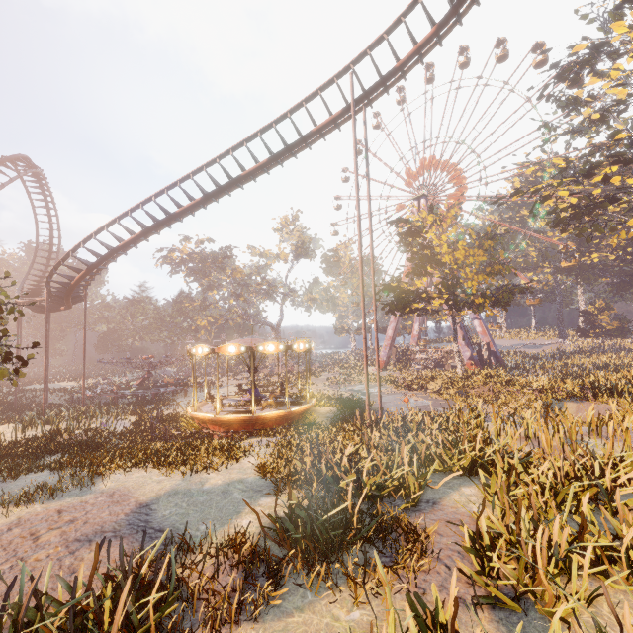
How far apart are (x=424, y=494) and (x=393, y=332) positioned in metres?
43.6

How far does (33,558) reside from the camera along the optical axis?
5859 mm

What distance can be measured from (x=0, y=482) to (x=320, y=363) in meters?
58.3

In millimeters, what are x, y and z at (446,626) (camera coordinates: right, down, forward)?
(1541, 3674, 3750)

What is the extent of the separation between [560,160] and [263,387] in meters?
33.6

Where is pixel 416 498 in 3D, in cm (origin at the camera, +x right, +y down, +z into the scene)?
(225, 409, 709)

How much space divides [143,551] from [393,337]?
48.0 m

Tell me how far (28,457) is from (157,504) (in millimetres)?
11105

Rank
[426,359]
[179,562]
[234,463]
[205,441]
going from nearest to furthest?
[179,562]
[234,463]
[205,441]
[426,359]

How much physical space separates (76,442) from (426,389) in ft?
94.7

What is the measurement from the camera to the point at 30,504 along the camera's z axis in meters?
7.73

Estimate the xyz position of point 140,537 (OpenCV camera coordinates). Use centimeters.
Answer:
(-354, 446, 638)

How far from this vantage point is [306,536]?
5926mm

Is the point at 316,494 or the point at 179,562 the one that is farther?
the point at 316,494

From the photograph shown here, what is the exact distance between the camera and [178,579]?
4.78 meters

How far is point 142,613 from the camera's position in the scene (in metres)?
4.09

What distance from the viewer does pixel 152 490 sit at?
27.8 ft

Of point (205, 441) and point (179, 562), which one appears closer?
point (179, 562)

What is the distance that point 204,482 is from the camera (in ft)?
29.0

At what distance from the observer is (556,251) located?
57000mm

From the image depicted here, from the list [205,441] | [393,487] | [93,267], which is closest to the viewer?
[393,487]

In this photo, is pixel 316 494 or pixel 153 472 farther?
pixel 153 472

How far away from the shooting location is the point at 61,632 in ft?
14.1
